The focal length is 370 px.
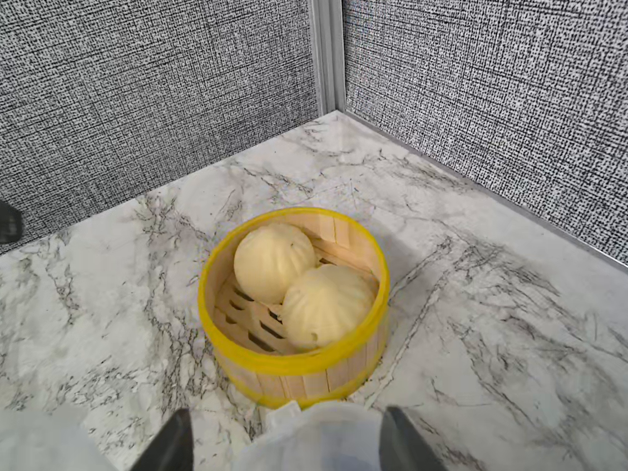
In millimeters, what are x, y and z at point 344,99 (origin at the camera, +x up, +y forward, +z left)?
(247, 720, -56)

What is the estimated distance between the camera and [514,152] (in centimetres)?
46.3

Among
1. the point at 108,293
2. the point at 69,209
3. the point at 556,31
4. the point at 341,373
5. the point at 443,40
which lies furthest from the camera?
the point at 69,209

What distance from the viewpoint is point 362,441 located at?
0.159 metres

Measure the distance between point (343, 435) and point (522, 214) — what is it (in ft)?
1.235

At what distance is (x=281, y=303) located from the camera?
338mm

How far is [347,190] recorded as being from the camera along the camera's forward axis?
51.0 cm

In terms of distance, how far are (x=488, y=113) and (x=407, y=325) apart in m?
0.282

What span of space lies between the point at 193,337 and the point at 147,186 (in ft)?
1.173

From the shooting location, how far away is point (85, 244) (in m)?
0.487

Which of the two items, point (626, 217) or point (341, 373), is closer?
point (341, 373)

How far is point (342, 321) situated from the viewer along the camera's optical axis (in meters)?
0.284

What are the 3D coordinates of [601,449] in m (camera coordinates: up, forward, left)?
(-0.133, 0.272, -0.192)

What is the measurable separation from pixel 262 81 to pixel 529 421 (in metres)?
0.580

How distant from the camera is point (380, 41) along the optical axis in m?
0.590

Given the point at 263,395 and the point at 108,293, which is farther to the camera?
the point at 108,293

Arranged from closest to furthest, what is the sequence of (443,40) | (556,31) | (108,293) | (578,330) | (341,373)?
(341,373), (578,330), (556,31), (108,293), (443,40)

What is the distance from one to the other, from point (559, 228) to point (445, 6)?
286 millimetres

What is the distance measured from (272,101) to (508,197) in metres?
0.418

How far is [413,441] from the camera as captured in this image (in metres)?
0.083

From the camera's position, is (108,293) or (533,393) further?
(108,293)

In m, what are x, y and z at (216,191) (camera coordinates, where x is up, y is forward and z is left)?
(0.063, 0.546, 0.149)

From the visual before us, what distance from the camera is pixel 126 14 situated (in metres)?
0.489
